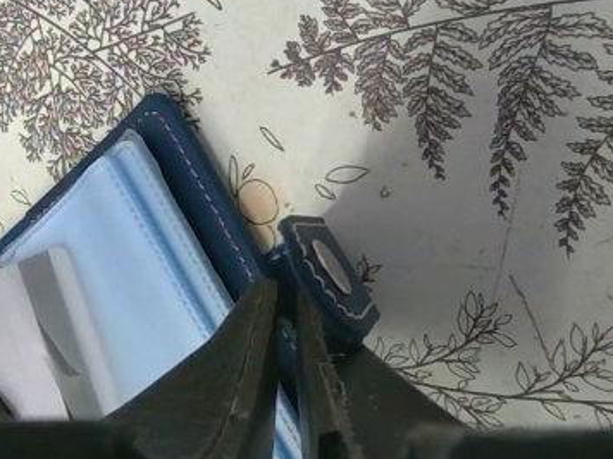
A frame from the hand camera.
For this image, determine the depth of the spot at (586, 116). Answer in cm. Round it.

12

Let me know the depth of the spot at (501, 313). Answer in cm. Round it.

13

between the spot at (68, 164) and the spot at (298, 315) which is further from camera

spot at (68, 164)

